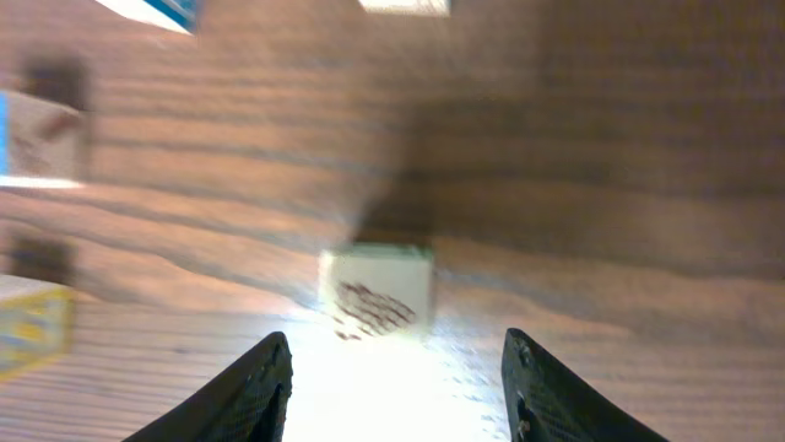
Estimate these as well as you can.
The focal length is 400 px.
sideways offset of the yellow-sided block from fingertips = 13.1 centimetres left
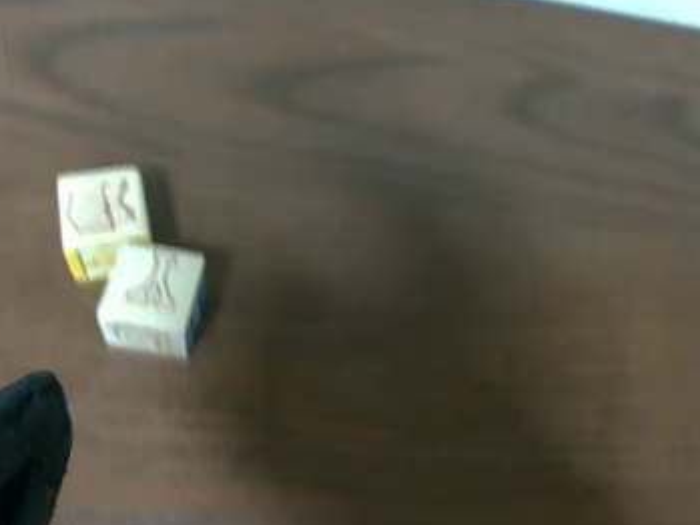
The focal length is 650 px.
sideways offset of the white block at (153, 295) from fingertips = 7.9 centimetres left
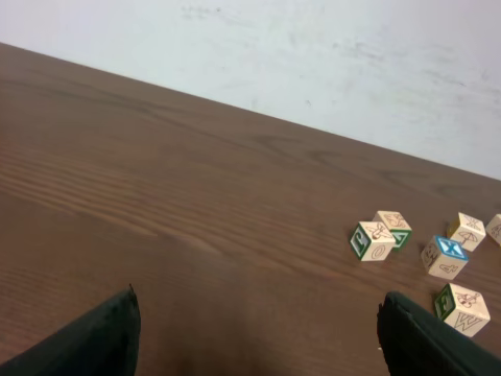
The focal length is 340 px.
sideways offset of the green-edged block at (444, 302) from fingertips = 16.8 centimetres right
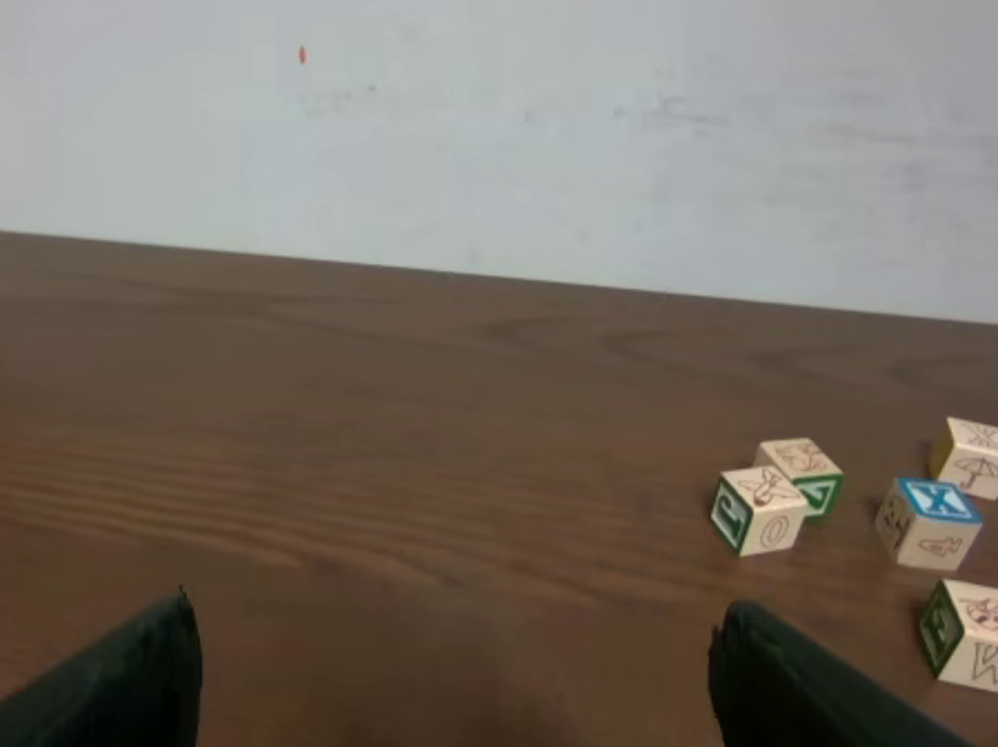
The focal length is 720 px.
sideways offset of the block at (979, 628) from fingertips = 20.0 centimetres right
